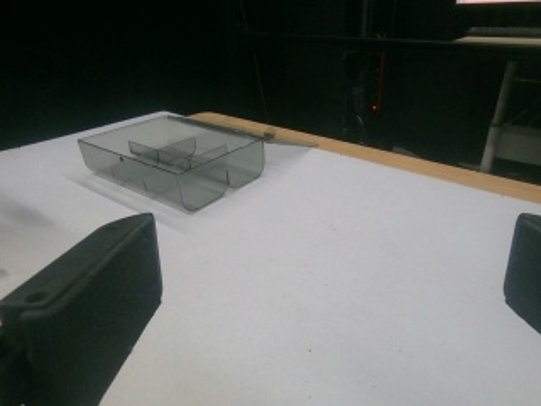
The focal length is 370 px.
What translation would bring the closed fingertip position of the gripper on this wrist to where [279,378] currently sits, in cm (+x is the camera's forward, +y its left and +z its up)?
(8.6, 1.0, -8.8)

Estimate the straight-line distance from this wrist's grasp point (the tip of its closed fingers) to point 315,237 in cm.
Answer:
20.8

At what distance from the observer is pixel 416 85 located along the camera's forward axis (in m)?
1.98

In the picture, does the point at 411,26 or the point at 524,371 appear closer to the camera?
the point at 524,371

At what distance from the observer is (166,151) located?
473 mm

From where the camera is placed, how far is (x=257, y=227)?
33.5 cm

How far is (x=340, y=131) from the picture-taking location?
84.63 inches

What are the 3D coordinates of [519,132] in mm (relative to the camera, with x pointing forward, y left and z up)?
(1524, -1080, 304)

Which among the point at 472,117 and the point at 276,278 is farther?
the point at 472,117

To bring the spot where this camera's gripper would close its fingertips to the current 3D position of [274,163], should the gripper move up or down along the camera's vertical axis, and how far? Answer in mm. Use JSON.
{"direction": "up", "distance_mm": 57}

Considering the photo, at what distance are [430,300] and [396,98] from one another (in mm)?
2054

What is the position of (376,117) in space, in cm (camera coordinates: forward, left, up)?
(216.7, -63.5, 51.1)

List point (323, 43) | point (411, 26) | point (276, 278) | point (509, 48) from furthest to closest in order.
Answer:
point (411, 26) → point (323, 43) → point (509, 48) → point (276, 278)

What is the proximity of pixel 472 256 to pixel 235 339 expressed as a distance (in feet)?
0.65

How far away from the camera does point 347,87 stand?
2.01 metres

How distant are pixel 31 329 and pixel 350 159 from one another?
452 mm

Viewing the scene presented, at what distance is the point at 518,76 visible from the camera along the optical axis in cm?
177.3

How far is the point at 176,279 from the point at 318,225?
0.437 feet

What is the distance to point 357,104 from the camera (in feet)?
6.69

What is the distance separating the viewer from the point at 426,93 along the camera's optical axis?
6.396 ft

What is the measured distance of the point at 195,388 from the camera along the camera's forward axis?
7.67 inches

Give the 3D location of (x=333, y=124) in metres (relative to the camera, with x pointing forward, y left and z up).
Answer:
(2.162, -0.379, 0.466)

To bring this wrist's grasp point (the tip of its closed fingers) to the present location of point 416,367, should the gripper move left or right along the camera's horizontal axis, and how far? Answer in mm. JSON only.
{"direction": "right", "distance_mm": 66}

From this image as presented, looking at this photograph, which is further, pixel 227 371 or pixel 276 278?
pixel 276 278

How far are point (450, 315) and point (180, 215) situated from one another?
248 millimetres

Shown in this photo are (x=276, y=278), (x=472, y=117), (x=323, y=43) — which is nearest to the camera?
(x=276, y=278)

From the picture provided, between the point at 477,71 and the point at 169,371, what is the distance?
2013mm
